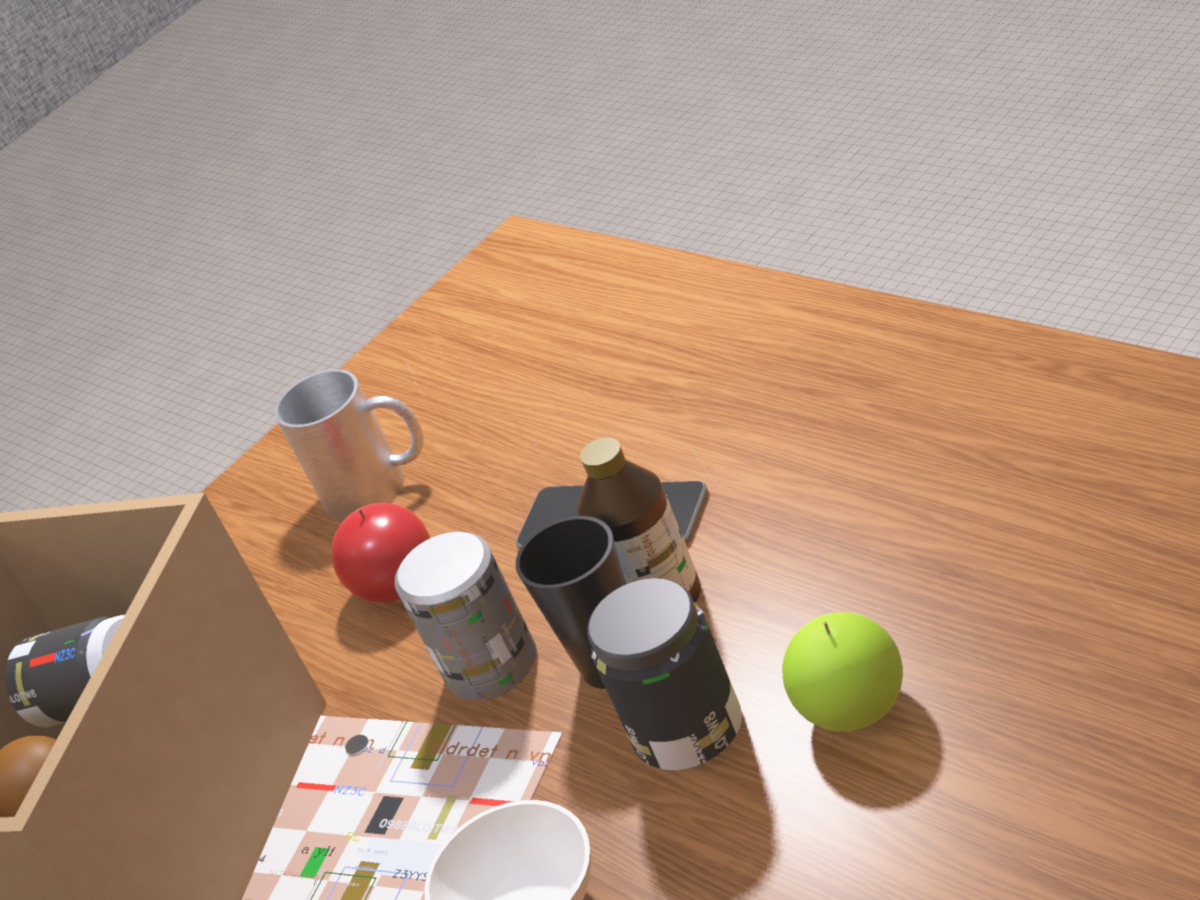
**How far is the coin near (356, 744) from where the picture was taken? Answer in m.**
1.50m.

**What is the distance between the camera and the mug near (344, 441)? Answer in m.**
1.67m.

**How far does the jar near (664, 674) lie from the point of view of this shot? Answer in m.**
1.31m.

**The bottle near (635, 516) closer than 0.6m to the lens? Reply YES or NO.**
NO.

